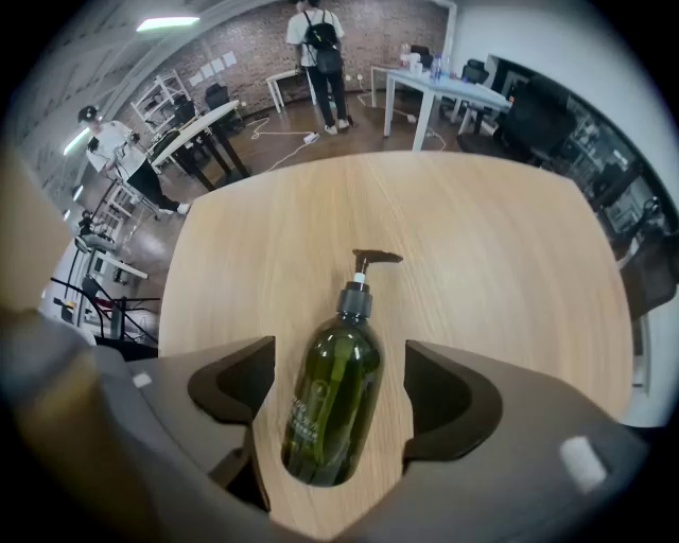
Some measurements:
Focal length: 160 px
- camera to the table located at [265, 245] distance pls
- The depth is 18 centimeters.
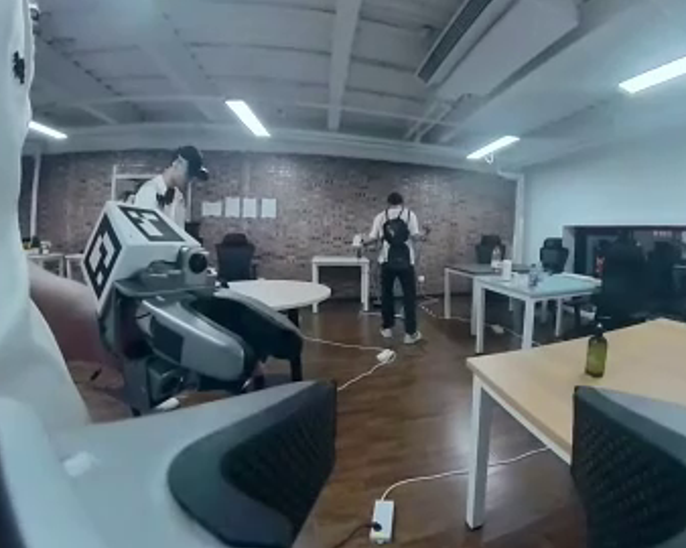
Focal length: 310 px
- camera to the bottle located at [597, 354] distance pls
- The depth is 58 centimeters.
